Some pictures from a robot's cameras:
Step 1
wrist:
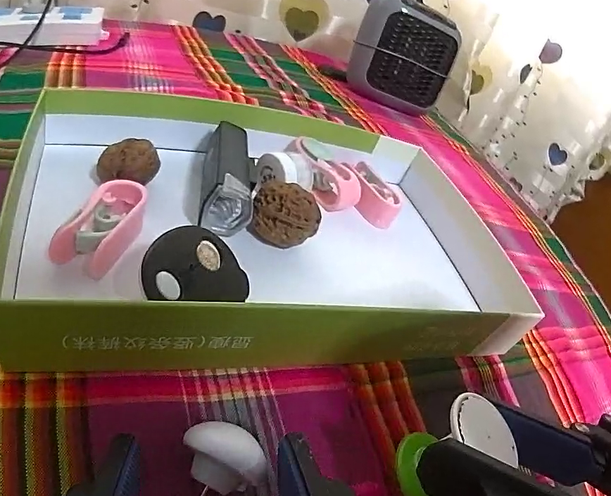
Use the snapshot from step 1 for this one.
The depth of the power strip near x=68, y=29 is 325 mm.
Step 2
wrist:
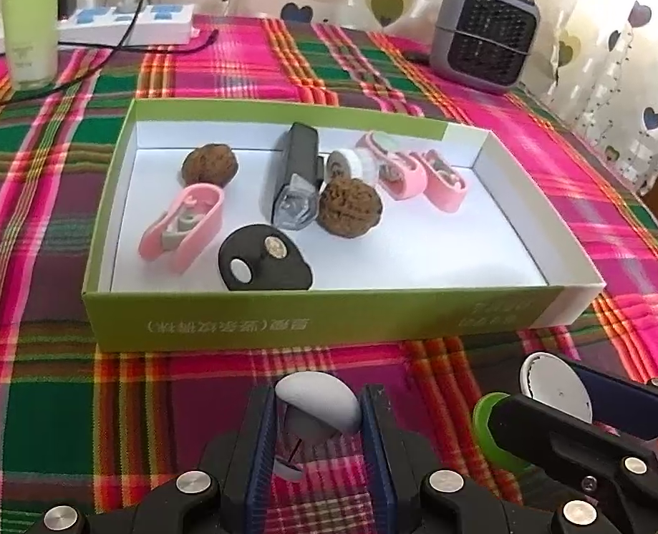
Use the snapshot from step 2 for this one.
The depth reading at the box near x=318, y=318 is 163 mm.
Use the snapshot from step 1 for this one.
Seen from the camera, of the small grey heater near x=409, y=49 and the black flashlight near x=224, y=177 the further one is the small grey heater.
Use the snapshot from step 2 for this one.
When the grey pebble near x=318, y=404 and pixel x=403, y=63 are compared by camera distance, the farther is pixel x=403, y=63.
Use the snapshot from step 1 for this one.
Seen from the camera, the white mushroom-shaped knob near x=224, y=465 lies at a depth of 101 mm.
